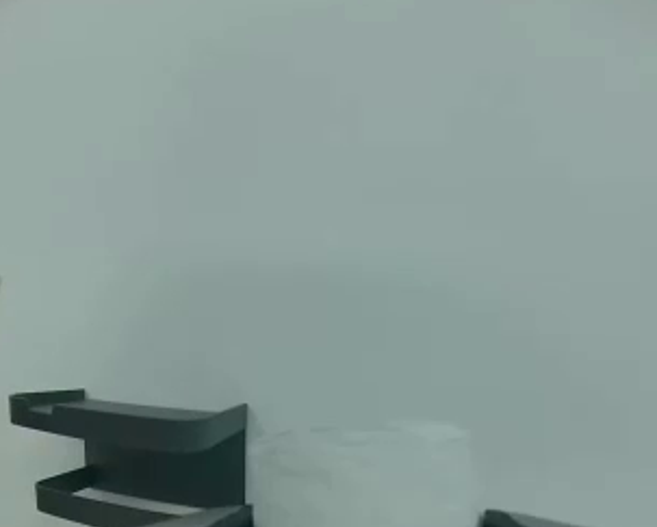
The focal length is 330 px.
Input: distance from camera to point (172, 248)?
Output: about 31.0 cm
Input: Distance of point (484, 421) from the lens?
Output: about 23.8 cm
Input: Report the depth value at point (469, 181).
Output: about 31.2 cm
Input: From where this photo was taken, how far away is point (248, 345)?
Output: about 27.6 cm
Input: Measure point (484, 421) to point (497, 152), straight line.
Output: about 27.3 cm
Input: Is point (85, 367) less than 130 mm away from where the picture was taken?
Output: nope
